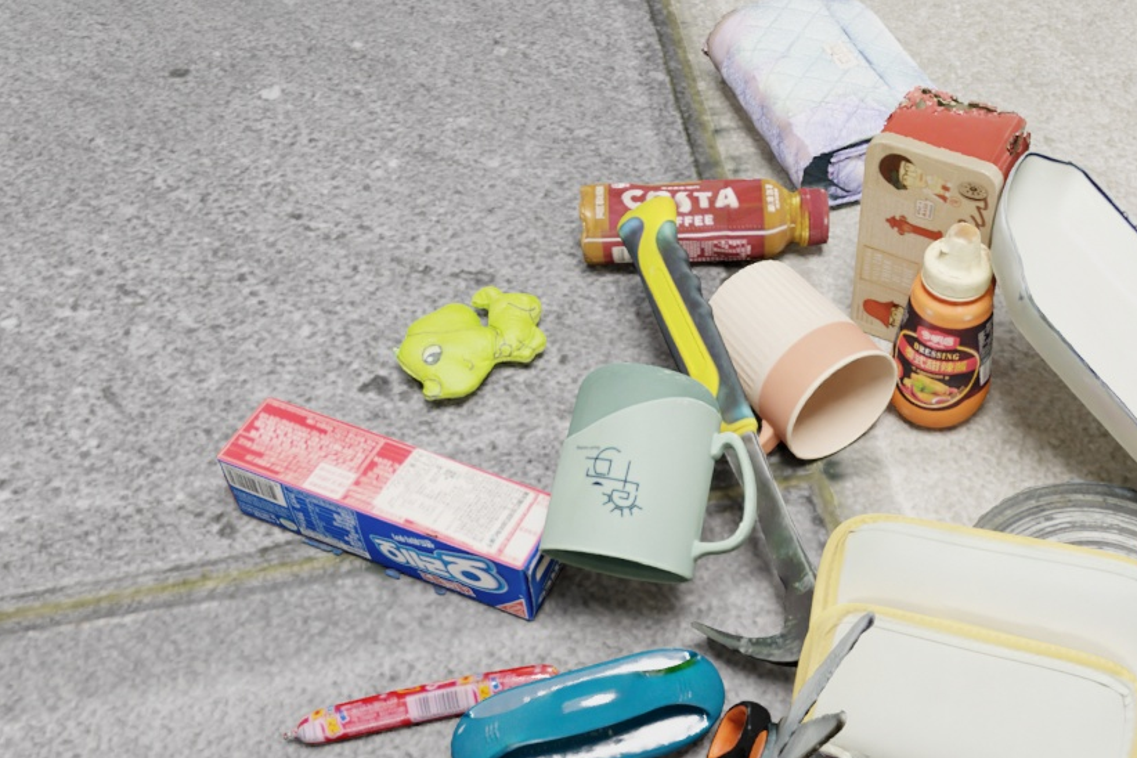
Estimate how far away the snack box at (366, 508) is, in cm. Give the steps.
Edges: (224, 447), (557, 567)
True size ≈ 20.8 cm
Size in the image = √((557 - 224)² + (567 - 447)²) = 354 px
Focal length ≈ 1270 px
Distance = focal length · true size / size in the image = 1270 · 20.8 / 354 = 74.6 cm
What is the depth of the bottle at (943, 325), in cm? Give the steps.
Edges: (955, 223), (942, 429)
True size ≈ 12.6 cm
Size in the image = √((955 - 942)² + (429 - 223)²) = 206 px
Distance = focal length · true size / size in the image = 1270 · 12.6 / 206 = 77.7 cm
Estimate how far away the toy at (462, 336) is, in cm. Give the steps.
Edges: (403, 370), (540, 301)
True size ≈ 10.2 cm
Size in the image = √((540 - 403)² + (370 - 301)²) = 153 px
Distance = focal length · true size / size in the image = 1270 · 10.2 / 153 = 84.7 cm
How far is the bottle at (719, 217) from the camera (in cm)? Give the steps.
Edges: (580, 224), (829, 217)
True size ≈ 17.7 cm
Size in the image = √((829 - 580)² + (224 - 217)²) = 249 px
Distance = focal length · true size / size in the image = 1270 · 17.7 / 249 = 90.3 cm
